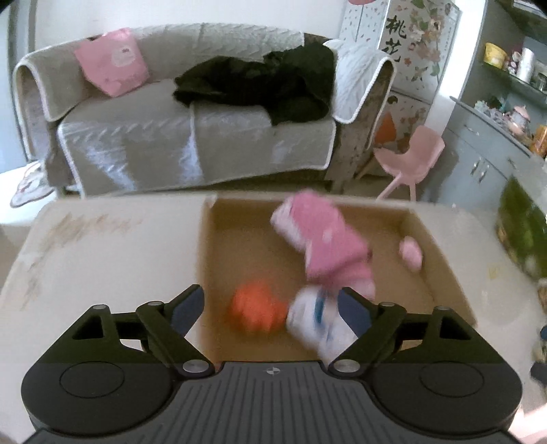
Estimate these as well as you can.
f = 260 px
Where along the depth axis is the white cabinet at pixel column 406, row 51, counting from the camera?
Around 91.4 centimetres
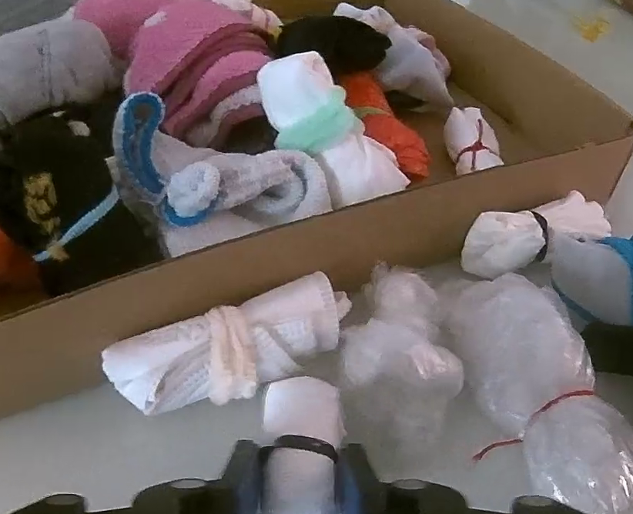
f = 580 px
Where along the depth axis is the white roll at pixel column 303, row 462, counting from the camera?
Around 12.9 centimetres
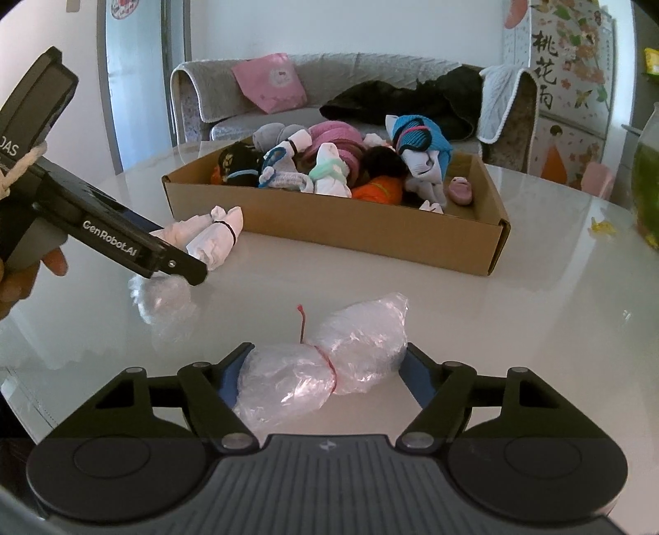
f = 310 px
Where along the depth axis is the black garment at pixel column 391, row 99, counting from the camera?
Around 105.2 centimetres
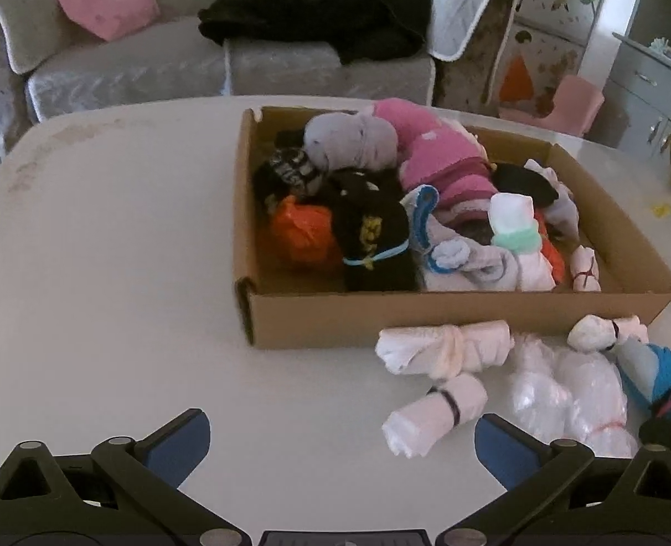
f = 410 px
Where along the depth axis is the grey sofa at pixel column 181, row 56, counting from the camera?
Around 95.8 centimetres
